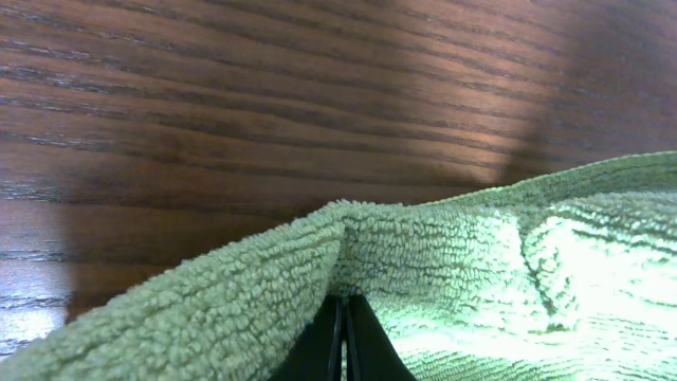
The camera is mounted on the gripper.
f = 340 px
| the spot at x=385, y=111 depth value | 4in |
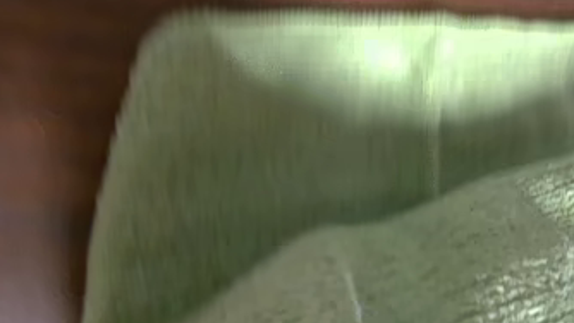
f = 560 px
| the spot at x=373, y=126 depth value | 9in |
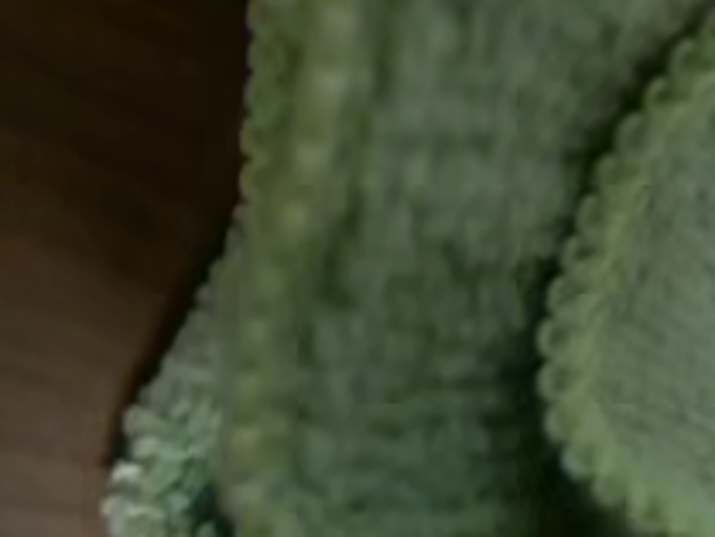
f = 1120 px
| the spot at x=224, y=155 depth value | 4in |
